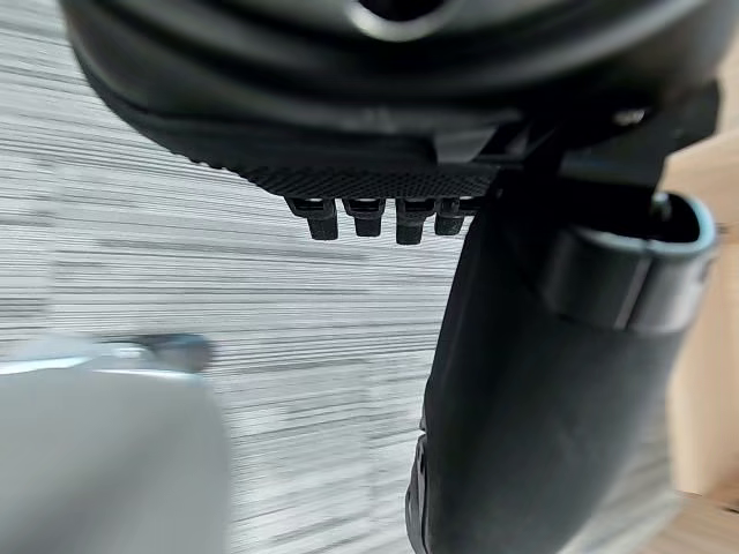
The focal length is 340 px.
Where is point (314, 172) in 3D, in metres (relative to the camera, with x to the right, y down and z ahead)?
(-0.013, -0.022, 0.062)

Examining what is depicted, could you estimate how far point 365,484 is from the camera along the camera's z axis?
65.1cm

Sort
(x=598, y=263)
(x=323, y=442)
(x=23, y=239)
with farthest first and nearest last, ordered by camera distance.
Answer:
(x=323, y=442), (x=23, y=239), (x=598, y=263)

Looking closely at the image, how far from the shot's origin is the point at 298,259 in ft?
2.03

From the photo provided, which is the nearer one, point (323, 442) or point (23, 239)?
point (23, 239)

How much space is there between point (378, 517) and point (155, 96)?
76.2cm

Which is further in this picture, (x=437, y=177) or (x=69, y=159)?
(x=69, y=159)

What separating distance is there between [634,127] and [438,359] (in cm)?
4.3

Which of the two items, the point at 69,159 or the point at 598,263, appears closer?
the point at 598,263

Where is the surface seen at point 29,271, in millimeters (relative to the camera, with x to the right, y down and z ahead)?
(-467, -29, 448)

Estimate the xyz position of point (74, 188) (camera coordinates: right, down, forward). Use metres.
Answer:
(-0.429, -0.145, 0.475)

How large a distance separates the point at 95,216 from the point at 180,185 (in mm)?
120

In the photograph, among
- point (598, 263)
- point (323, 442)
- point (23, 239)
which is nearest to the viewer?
point (598, 263)

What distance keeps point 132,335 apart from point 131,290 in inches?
2.54

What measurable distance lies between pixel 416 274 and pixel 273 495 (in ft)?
1.61

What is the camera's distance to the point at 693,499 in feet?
3.24

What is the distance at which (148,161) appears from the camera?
517 mm

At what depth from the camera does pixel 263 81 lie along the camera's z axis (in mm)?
41

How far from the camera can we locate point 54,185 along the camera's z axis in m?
0.47

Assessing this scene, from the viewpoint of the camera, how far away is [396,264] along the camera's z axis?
73.0 cm

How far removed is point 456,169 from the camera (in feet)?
0.18

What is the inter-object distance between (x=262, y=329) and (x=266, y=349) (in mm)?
33

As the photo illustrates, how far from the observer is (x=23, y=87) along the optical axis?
451 millimetres
